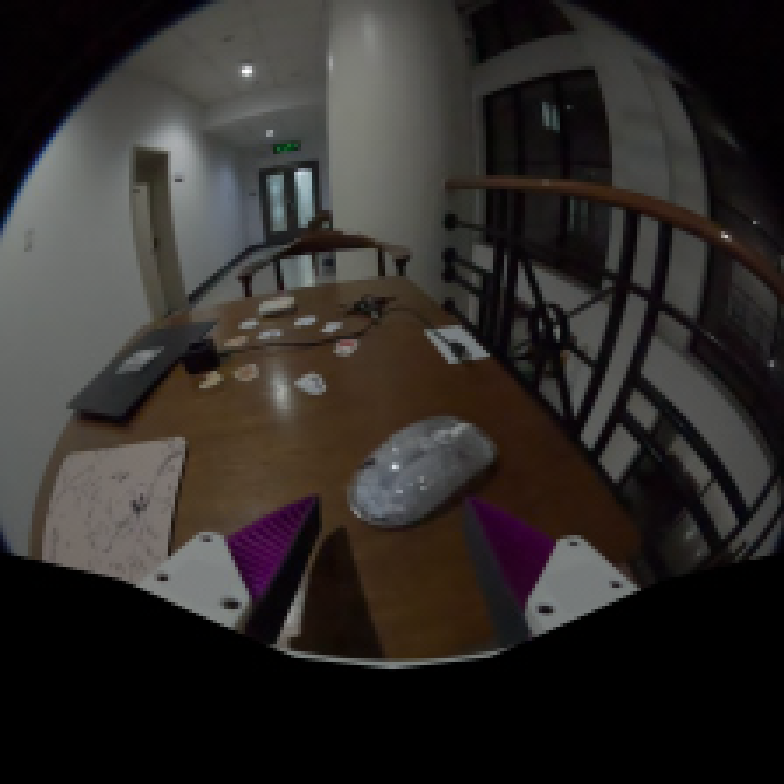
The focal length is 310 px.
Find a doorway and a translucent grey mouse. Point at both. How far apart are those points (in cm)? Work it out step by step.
Doorway: at (288, 194), depth ≈ 543.6 cm
Translucent grey mouse: at (425, 460), depth ≈ 22.3 cm
Difference in the image plane ≈ 495.3 cm
Depth difference = 543.6 − 22.3 = 521.3 cm
Distance = √(difference in the image plane² + depth difference²) = √(495.3² + 521.3²) = 719.1 cm
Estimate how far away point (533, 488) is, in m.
0.223
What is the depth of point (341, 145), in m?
1.242
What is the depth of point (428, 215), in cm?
133.8
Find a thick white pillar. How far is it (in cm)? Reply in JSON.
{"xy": [379, 166], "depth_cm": 121.6}
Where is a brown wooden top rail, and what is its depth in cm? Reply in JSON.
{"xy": [477, 183], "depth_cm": 99.6}
